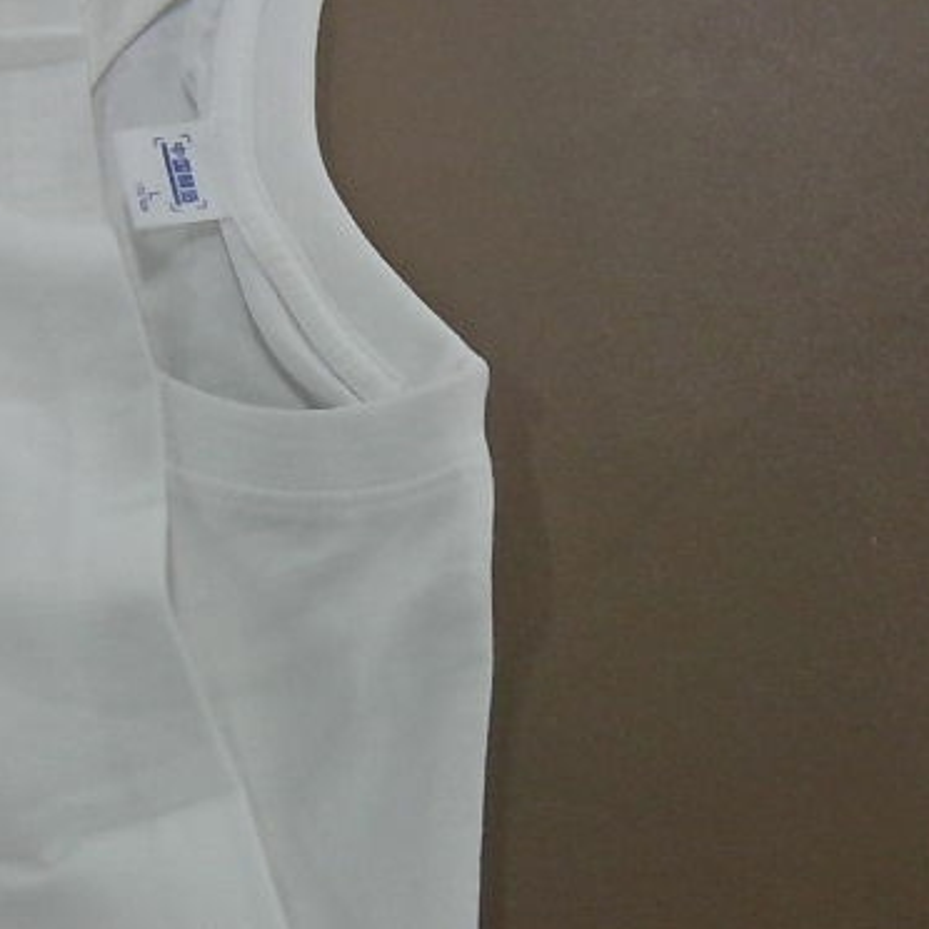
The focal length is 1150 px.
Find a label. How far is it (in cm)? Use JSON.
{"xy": [158, 156], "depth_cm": 30.9}
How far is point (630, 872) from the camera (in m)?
0.237
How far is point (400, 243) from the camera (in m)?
0.294
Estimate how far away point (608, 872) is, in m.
0.238
